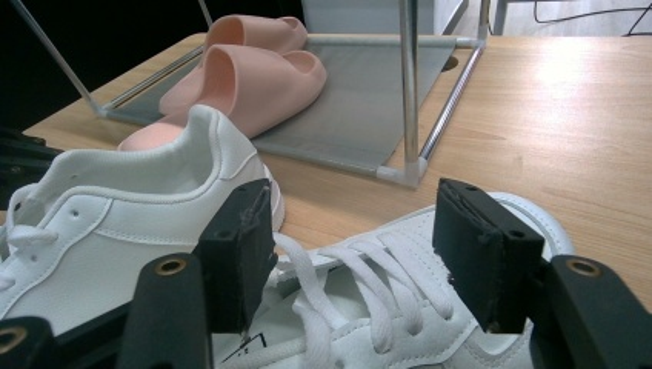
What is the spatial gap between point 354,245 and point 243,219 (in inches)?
3.08

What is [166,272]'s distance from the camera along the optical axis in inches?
2.65

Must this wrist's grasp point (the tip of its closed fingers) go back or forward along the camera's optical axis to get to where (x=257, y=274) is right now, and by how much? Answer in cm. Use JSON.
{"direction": "back", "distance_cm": 2.9}

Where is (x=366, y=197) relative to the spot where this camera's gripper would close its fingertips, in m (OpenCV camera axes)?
(0.025, 0.005, 0.162)

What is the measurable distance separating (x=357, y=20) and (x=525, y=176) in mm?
1673

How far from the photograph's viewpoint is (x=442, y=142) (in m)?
0.30

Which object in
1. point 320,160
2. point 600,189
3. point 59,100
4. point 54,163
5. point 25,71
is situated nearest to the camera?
point 54,163

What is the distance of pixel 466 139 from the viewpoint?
0.988 ft

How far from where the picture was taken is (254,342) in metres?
0.14

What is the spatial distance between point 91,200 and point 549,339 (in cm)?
20.2

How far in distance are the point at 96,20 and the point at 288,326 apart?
1237 mm

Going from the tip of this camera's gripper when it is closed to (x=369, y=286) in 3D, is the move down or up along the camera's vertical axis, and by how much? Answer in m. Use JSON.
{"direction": "down", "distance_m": 0.034}

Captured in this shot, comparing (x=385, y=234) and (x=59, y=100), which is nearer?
(x=385, y=234)

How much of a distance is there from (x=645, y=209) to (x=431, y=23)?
1.66 m

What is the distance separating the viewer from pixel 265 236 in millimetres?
90

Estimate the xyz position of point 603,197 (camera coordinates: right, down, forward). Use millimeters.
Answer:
(194, 9, 231)

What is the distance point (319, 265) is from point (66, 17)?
1.21 m

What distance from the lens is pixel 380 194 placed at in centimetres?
27.4

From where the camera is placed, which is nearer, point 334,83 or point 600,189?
point 600,189

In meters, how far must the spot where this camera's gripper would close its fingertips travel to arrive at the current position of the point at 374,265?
0.04

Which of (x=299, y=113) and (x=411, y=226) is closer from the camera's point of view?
(x=411, y=226)

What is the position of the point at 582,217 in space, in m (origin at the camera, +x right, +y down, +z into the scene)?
(0.173, 0.023, 0.223)

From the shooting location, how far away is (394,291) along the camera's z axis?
132 millimetres

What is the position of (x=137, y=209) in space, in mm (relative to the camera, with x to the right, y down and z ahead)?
(-104, 14, 184)

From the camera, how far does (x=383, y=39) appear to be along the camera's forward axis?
473 mm

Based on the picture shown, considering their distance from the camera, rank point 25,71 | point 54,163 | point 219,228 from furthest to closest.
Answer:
1. point 25,71
2. point 54,163
3. point 219,228

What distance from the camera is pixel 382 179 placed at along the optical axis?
281 mm
